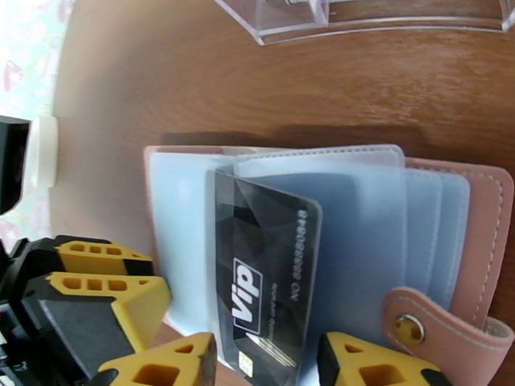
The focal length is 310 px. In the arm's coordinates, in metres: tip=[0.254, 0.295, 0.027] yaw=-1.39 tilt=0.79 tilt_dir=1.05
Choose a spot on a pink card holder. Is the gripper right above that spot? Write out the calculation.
Pink card holder: pixel (487, 236)
Where the gripper would land: (286, 337)
Offset right in the image ≈ 0.056 m
Offset up in the image ≈ 0.034 m
Image right, in the arm's axes = (cos(yaw), sin(yaw)) = (cos(-1.39), sin(-1.39)) = (0.180, -0.984)
Image up, in the arm's axes = (-sin(yaw), cos(yaw)) = (0.984, 0.180)
Move = offset right × image right + offset up × image up = 0.056 × (0.180, -0.984) + 0.034 × (0.984, 0.180) = (0.044, -0.049) m
Goal = tip + move = (0.254, 0.295) + (0.044, -0.049) = (0.298, 0.246) m
Length of the move = √(0.044² + (-0.049)²) = 0.066 m
Lined up (within 0.02 m)? 0.066 ≥ 0.02, so no
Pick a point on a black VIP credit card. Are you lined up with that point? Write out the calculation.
Black VIP credit card: pixel (266, 263)
Where the gripper would land: (286, 337)
Offset right in the image ≈ -0.003 m
Offset up in the image ≈ 0.026 m
Image right, in the arm's axes = (cos(yaw), sin(yaw)) = (cos(-1.39), sin(-1.39)) = (0.180, -0.984)
Image up, in the arm's axes = (-sin(yaw), cos(yaw)) = (0.984, 0.180)
Move = offset right × image right + offset up × image up = -0.003 × (0.180, -0.984) + 0.026 × (0.984, 0.180) = (0.025, 0.008) m
Goal = tip + move = (0.254, 0.295) + (0.025, 0.008) = (0.279, 0.303) m
Length of the move = √(0.025² + 0.008²) = 0.026 m
Lined up (within 0.02 m)? 0.026 ≥ 0.02, so no
